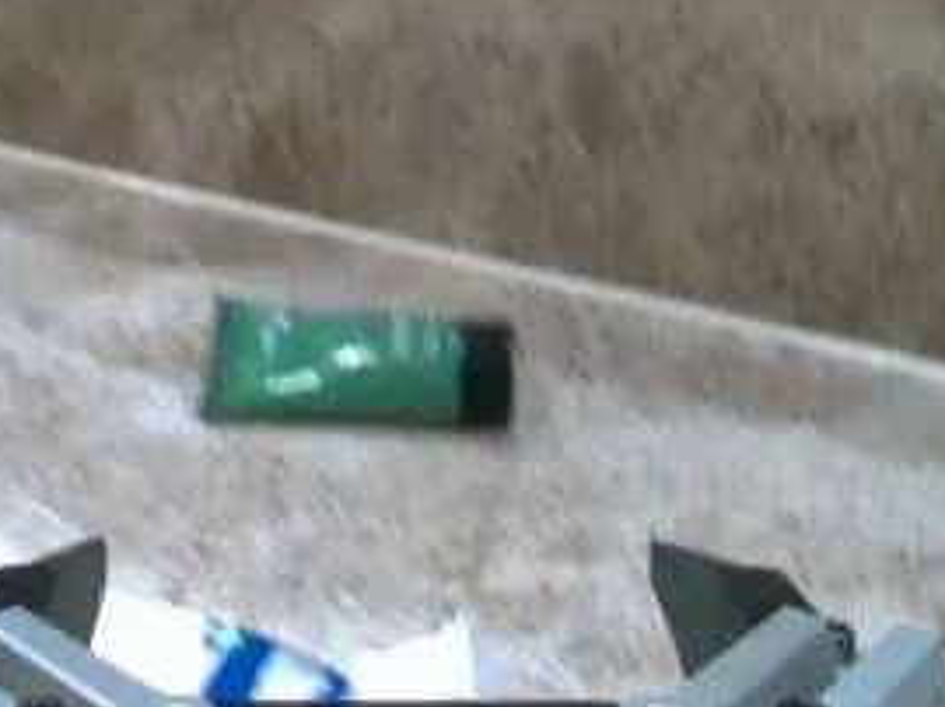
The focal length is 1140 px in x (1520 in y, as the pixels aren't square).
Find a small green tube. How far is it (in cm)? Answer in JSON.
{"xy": [285, 365], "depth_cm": 36.7}
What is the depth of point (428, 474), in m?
0.345
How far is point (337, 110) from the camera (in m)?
0.449
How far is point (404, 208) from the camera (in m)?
0.449
